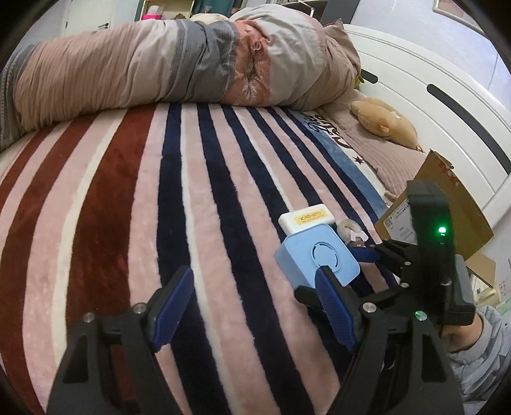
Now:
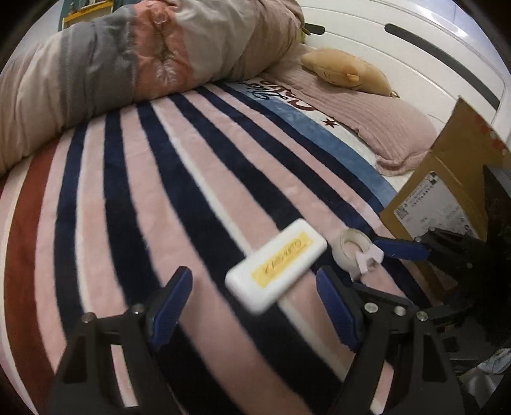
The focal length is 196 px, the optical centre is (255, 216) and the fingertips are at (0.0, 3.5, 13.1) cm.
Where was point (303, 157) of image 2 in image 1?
[333, 177]
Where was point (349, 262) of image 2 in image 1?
[346, 235]
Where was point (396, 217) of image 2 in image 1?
[384, 226]
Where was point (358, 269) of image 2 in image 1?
[350, 239]
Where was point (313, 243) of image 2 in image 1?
[327, 216]
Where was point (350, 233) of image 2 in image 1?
[349, 221]
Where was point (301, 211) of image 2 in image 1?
[323, 202]
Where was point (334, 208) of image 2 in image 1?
[344, 209]
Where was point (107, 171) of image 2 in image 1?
[204, 144]
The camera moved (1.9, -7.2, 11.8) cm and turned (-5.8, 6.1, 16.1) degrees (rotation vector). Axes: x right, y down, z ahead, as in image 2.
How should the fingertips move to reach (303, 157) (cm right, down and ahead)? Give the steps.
Match in image 1: (333, 177)
Lens distortion: too large to triangulate
Depth: about 25.0 cm
Right of the camera: about 6.6 cm
Down from the camera: about -8.0 cm
From the fingertips = (right, down, depth) - fingertips = (6.6, -8.0, 25.0) - (0.0, 3.5, 13.1) = (6.6, -11.5, 11.9) cm
Would closing now pinch that exact spot? no
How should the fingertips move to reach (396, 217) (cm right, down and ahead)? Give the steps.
Match in image 1: (384, 226)
Lens distortion: noticeable, but triangulation still works here
With the camera's turn undone = (384, 226) rotated by (5.8, -6.1, -16.1) degrees = (352, 175)
Parallax in x = 352 - 396 = -44 px
Pixels from centre = 352 - 255 = 97 px
Depth = (focal length * move right - pixels from centre * move ahead) / parallax = (196 * 1.9 - 97 * 11.8) / (-44) = (372.4 - 1144.6) / (-44) = -772.2 / (-44) = 17.6 cm
Right of the camera: about 15.7 cm
Down from the camera: about 0.1 cm
From the fingertips = (right, down, depth) - fingertips = (15.7, 0.1, 17.6) - (0.0, 3.5, 13.1) = (15.7, -3.4, 4.5) cm
Would closing now pinch that exact spot? no
